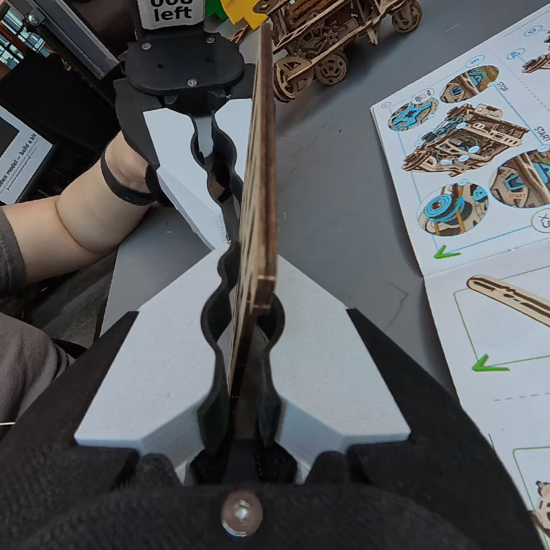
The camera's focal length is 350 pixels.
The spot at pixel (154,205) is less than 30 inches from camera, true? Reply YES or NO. YES.
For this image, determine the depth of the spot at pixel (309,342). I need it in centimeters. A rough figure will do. About 9 centimeters.
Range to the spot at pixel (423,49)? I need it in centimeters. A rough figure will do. That's 26 centimeters.
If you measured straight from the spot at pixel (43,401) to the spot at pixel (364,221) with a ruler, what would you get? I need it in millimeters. 183 millimeters
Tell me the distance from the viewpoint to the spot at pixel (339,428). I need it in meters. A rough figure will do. Around 0.07 meters.
